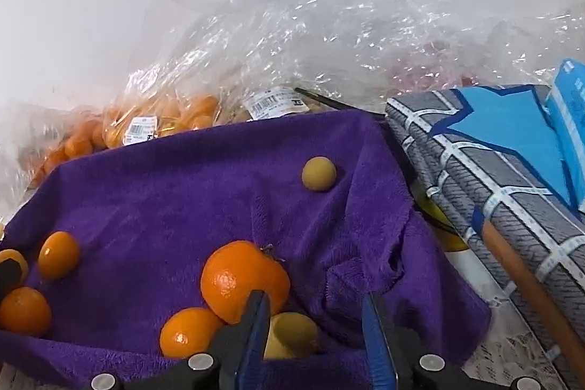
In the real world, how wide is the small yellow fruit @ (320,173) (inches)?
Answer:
0.9 in
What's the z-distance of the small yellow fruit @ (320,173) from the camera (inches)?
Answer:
8.9 in
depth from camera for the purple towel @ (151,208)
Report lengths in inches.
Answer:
9.7 in
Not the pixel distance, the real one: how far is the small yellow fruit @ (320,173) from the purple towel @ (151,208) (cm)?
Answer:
14.2 cm
